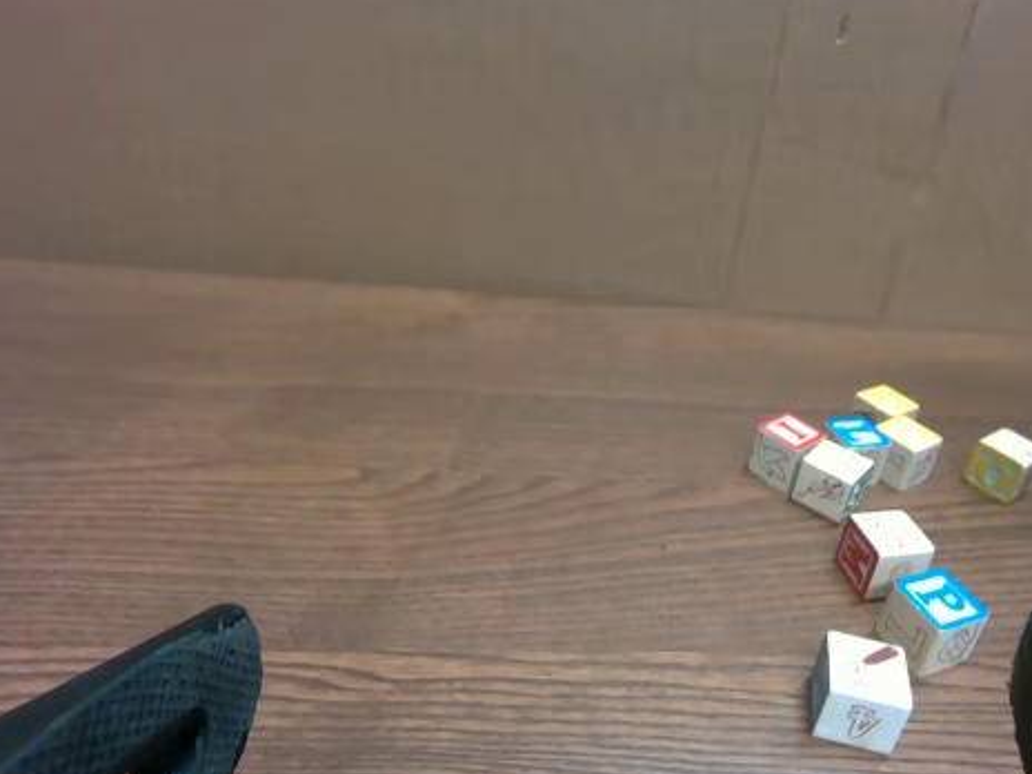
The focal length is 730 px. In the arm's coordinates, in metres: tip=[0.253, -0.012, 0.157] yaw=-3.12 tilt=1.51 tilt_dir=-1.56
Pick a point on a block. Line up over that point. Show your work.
Block: pixel (861, 701)
Spot straight below the gripper: below the picture
Gap right in the picture: about 0.105 m
Gap up in the picture: about 0.107 m
Picture right, in the arm's axes = (cos(yaw), sin(yaw)) = (cos(-3.12), sin(-3.12)) = (-1.000, -0.022)
Picture up, in the arm's axes = (-sin(yaw), cos(yaw)) = (0.022, -1.000)
Move = gap right * picture right + gap up * picture up = 0.105 * (-1.000, -0.022) + 0.107 * (0.022, -1.000) = (-0.103, -0.109) m
New position = tip + move = (0.253, -0.012) + (-0.103, -0.109) = (0.150, -0.121) m
Length of the move = sqrt((-0.103)^2 + (-0.109)^2) = 0.150 m
Lined up before the move (within 0.02 m)? 0.150 >= 0.02, so no
